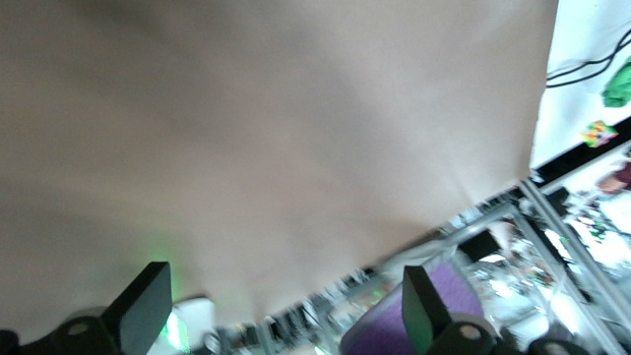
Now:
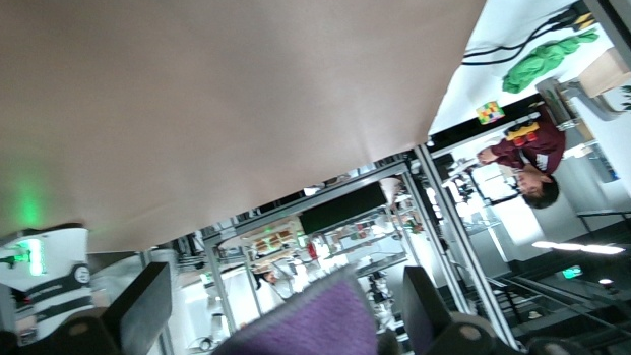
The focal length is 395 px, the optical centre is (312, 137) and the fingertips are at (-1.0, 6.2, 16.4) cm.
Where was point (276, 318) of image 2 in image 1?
[396, 298]
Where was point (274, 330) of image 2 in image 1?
[393, 310]
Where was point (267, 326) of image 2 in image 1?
[388, 306]
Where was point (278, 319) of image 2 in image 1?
[397, 300]
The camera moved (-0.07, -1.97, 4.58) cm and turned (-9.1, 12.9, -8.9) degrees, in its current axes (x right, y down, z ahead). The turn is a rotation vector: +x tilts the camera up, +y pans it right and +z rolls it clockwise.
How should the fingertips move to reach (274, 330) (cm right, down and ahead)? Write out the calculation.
Match in image 1: (393, 310)
Lens distortion: small
Corrected for the turn = (393, 310) rotated by (9.1, -12.9, 8.9) degrees = (280, 241)
Disparity in y = 241 - 330 = -89 px
Pixels from centre = 241 - 137 = 104 px
Depth = (focal length × move down - pixels from centre × move ahead) / disparity = (395 × (-1.97) - 104 × 4.58) / (-89) = (-778.15 - 476.32) / (-89) = -1254.47 / (-89) = 14.1 cm
Right of the camera = (x - centre x) × depth / focal length = (274 - 312) × 14.1 / 395 = -1.4 cm
Down from the camera = (y - centre y) × depth / focal length = (330 - 137) × 14.1 / 395 = 6.9 cm
Offset = (right, down, depth) - fingertips = (-1.4, 6.9, 14.1) - (-1.0, 6.2, 16.4) = (-0.4, 0.7, -2.3) cm
Between the fingers? yes
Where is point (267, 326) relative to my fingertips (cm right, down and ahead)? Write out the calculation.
Match in image 1: (388, 306)
Lens distortion: small
Corrected for the turn = (388, 306) rotated by (9.1, -12.9, 8.9) degrees = (276, 237)
Disparity in y = 237 - 326 = -89 px
Pixels from centre = 237 - 137 = 100 px
Depth = (focal length × move down - pixels from centre × move ahead) / disparity = (395 × (-1.97) - 100 × 4.58) / (-89) = (-778.15 - 458) / (-89) = -1236.15 / (-89) = 13.9 cm
Right of the camera = (x - centre x) × depth / focal length = (267 - 312) × 13.9 / 395 = -1.6 cm
Down from the camera = (y - centre y) × depth / focal length = (326 - 137) × 13.9 / 395 = 6.7 cm
Offset = (right, down, depth) - fingertips = (-1.6, 6.7, 13.9) - (-1.0, 6.2, 16.4) = (-0.6, 0.5, -2.5) cm
Between the fingers? maybe
